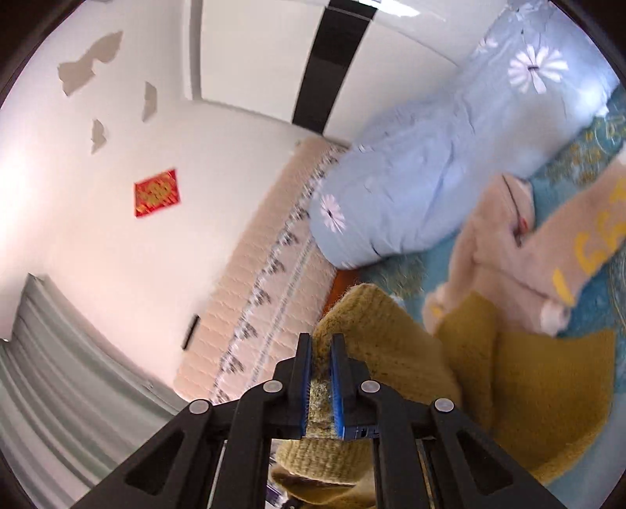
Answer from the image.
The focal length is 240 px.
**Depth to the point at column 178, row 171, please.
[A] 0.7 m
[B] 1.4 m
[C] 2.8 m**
B

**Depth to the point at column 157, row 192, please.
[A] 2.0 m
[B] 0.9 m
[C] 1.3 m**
C

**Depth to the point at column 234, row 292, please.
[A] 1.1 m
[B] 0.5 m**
A

